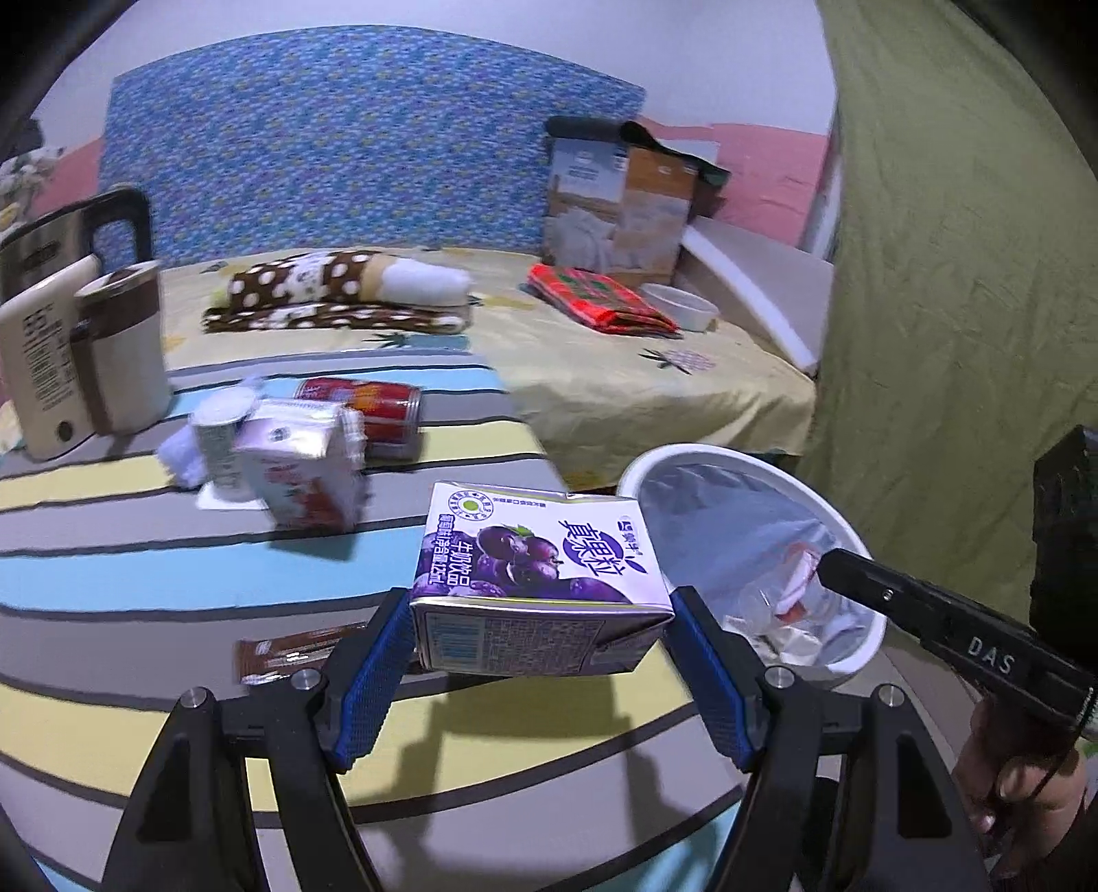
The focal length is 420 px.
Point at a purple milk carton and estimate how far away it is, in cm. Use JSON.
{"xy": [528, 583], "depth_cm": 10.8}
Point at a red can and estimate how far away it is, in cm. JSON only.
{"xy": [386, 407], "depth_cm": 24.8}
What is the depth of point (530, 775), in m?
0.14
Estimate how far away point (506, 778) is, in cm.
13.8
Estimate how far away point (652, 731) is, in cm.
16.4
